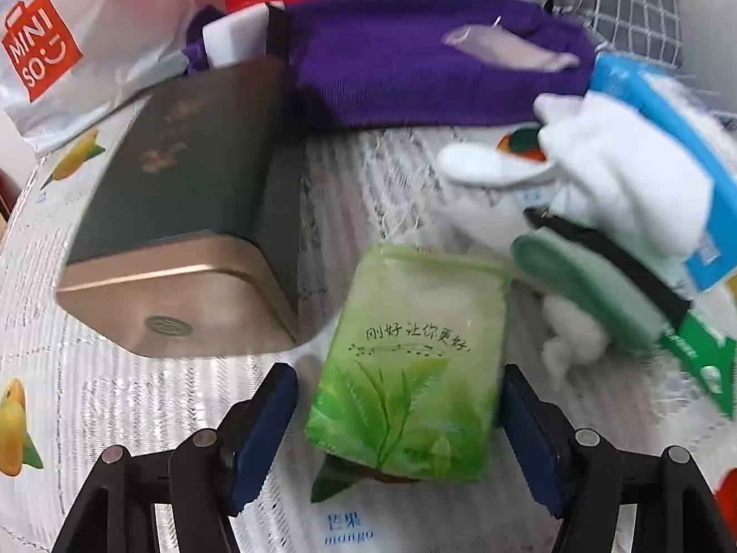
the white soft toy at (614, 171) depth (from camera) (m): 0.113
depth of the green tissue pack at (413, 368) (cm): 9.7
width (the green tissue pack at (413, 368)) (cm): 5.3
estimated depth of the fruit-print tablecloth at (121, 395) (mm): 112
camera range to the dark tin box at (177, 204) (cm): 8.1
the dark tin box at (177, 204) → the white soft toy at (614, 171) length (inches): 6.1
